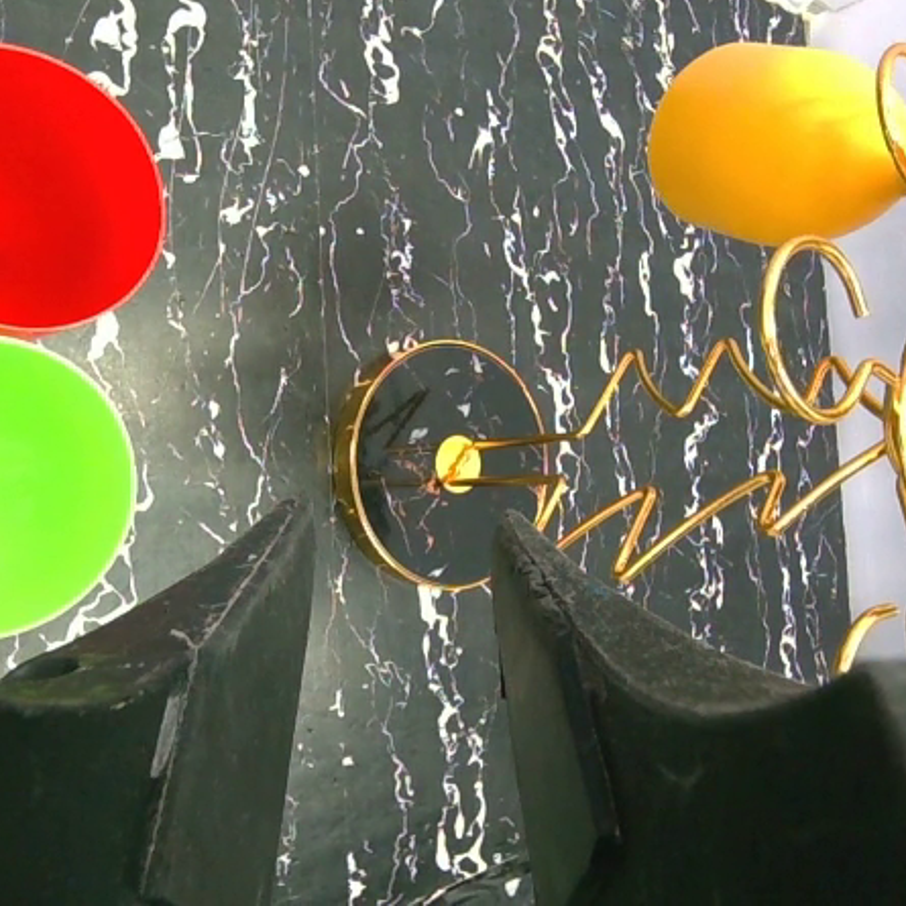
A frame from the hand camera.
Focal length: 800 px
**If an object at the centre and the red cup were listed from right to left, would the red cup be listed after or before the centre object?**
After.

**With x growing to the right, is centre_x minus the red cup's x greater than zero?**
Yes.

